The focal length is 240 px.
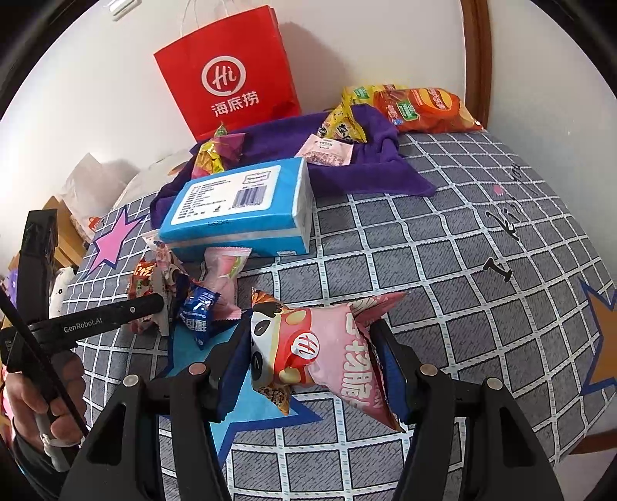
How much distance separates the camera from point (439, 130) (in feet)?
1.058

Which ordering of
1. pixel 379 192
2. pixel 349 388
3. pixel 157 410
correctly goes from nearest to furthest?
pixel 157 410, pixel 349 388, pixel 379 192

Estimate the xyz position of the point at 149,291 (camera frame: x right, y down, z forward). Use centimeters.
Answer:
(-17.5, 3.0, 20.8)

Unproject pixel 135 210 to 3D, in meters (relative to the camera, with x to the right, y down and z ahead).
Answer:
(-0.359, -0.104, 0.371)

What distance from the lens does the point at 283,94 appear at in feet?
1.169

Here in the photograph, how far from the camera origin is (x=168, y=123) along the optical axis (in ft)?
1.488

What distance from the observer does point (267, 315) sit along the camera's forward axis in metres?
0.100

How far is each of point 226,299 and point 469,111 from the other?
0.727 meters

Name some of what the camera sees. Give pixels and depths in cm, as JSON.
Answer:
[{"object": "blue star", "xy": [246, 404], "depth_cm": 14.8}, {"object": "purple cloth", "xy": [370, 169], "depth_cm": 23.7}, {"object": "blue tissue box", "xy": [239, 208], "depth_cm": 19.7}, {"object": "red paper bag", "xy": [231, 73], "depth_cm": 30.4}, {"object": "pink panda snack bag", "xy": [319, 347], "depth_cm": 8.6}, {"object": "orange chip bag", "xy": [424, 110], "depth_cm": 31.1}]

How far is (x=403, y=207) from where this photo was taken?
0.784 feet

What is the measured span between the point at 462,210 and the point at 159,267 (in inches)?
13.29

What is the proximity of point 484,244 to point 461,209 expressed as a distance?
5.1 centimetres

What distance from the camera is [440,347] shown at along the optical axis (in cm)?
14.7

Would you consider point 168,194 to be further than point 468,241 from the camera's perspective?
Yes

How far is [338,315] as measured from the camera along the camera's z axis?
9.2 centimetres

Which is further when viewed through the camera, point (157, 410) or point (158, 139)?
point (158, 139)

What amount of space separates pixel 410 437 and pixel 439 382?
9.8 centimetres

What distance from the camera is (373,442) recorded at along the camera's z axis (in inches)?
4.76
